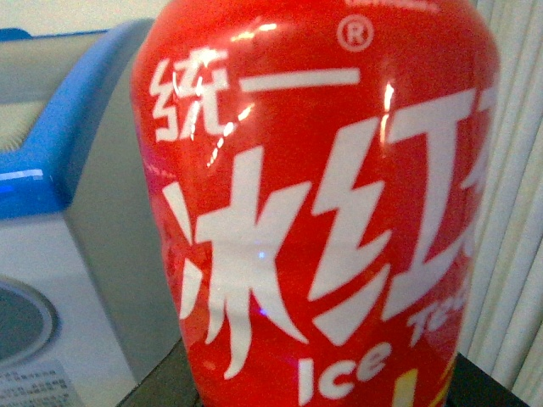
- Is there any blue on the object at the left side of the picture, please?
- Yes, there is.
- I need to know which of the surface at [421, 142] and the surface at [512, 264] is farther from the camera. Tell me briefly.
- The surface at [512, 264] sits farther back.
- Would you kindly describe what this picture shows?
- A shiny red drink container with white Chinese lettering and the words "ice tea" fills the middle of the view, with a blue, white and grey object to its left and pale vertical folds or ridges to its right.
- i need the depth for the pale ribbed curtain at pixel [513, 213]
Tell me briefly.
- Depth: 41.7 cm.
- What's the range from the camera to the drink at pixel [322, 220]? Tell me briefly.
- Roughly 5.2 cm.
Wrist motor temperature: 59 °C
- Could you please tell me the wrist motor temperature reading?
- The wrist motor temperature reads 59 °C.
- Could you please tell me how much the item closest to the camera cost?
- I'm afraid the photo doesn't show what it cost, so I can't tell.
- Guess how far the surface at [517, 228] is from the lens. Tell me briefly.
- About 41.6 cm from the camera.
